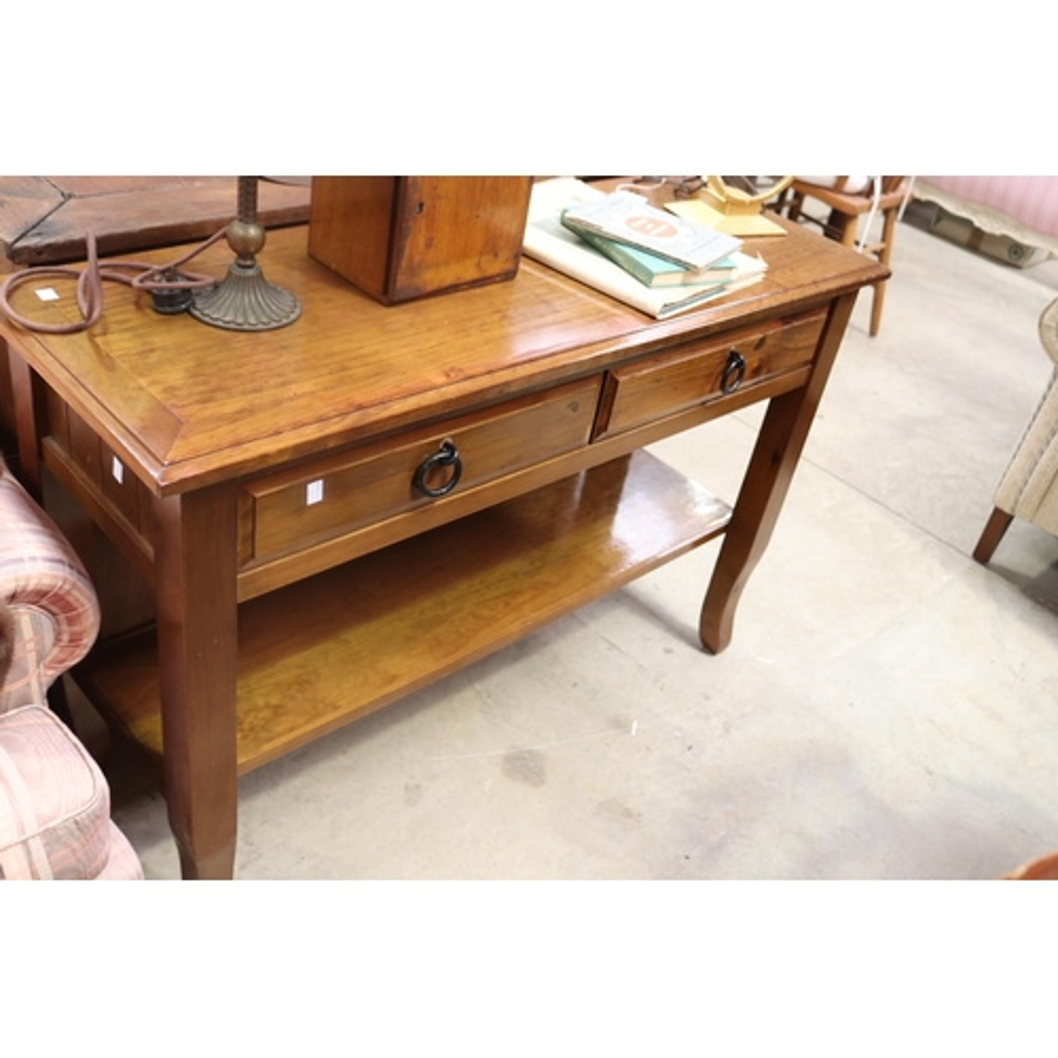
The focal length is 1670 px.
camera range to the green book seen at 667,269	2.3 meters.
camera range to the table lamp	2.0 meters.
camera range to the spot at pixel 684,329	2.3 meters.
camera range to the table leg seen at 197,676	2.0 meters.
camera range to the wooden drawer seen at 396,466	2.0 meters.
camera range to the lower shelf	2.6 meters.
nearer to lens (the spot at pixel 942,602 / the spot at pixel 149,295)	The spot at pixel 149,295.
